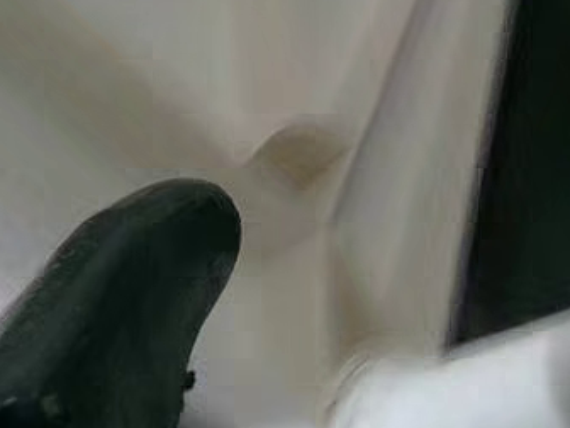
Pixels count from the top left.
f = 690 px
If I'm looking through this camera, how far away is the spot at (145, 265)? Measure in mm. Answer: About 77 mm.
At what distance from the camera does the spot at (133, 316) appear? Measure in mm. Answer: About 73 mm.
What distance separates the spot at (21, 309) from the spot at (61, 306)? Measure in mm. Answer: Roughly 5 mm.
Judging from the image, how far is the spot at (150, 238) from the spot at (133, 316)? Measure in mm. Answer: That's roughly 10 mm.
